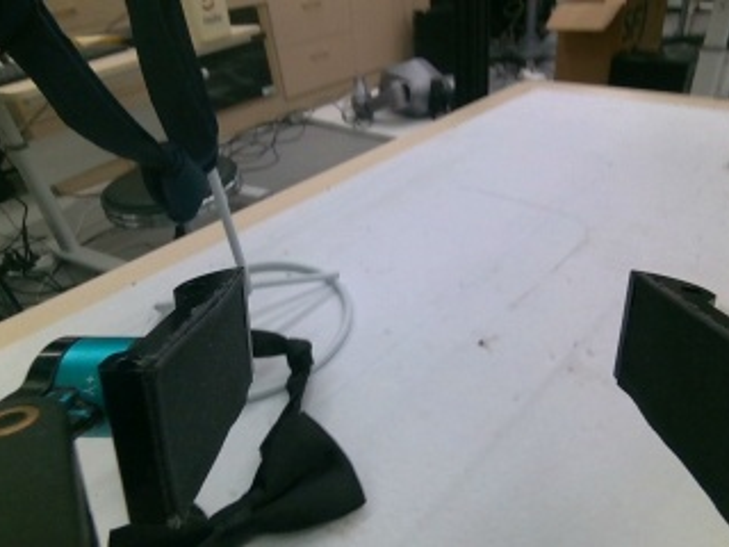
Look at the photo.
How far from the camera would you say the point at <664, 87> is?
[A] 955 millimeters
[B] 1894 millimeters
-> [B]
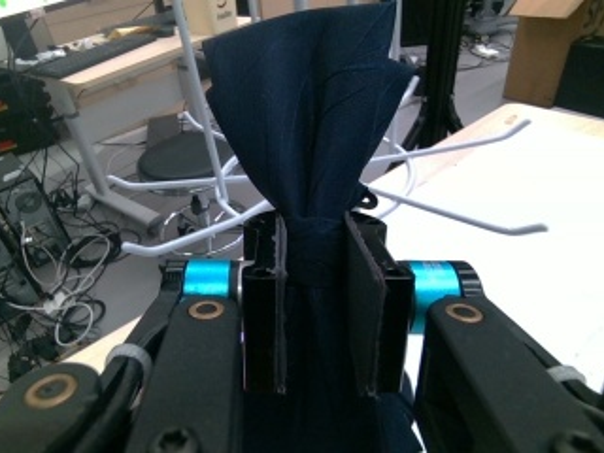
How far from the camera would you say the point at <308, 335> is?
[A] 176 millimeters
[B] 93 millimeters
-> [B]
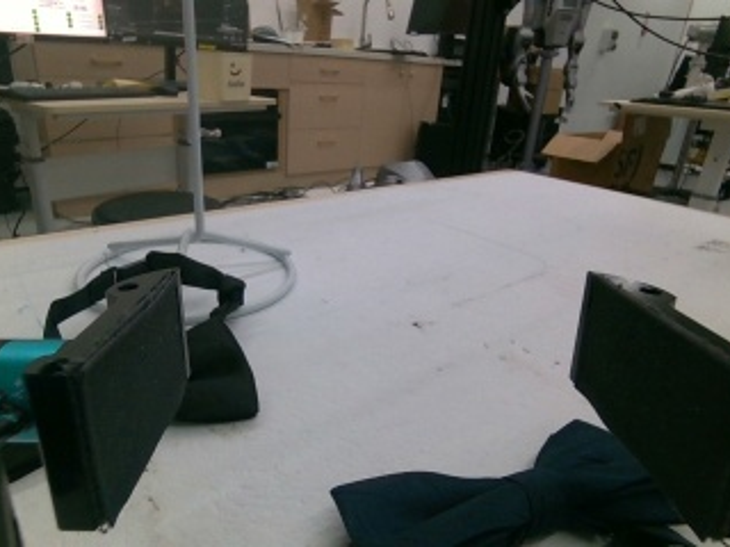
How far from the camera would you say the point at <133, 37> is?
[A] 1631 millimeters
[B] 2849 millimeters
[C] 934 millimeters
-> [A]
